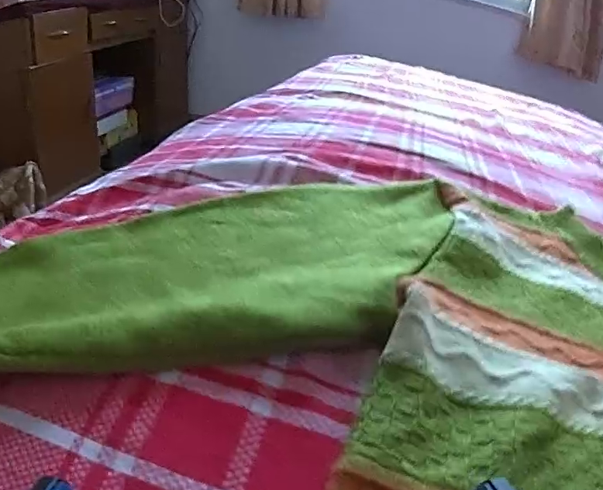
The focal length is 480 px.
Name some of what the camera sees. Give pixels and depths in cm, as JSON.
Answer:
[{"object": "bed", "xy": [160, 439], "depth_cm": 14.6}]

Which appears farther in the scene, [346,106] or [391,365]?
[346,106]

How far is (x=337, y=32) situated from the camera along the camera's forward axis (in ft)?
6.55

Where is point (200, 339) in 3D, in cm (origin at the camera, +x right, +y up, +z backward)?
(-3.9, -3.6, -18.0)

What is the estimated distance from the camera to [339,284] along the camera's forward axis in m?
0.21

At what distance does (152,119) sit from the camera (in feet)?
6.53

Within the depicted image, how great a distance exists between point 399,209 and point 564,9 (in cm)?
192.8

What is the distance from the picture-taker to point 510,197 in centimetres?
40.6

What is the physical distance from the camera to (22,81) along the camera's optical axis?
1194mm

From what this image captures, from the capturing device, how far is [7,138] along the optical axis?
50.67 inches

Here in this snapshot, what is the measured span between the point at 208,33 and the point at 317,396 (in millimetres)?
2247

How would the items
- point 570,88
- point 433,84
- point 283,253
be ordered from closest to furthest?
point 283,253
point 433,84
point 570,88

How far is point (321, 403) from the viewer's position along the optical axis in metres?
0.17

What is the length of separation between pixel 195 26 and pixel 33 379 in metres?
2.26

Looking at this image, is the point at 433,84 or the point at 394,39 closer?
the point at 433,84

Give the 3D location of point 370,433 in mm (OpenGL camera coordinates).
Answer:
(24, -63, -152)

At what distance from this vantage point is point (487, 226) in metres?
0.30

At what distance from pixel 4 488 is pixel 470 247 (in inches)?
10.42
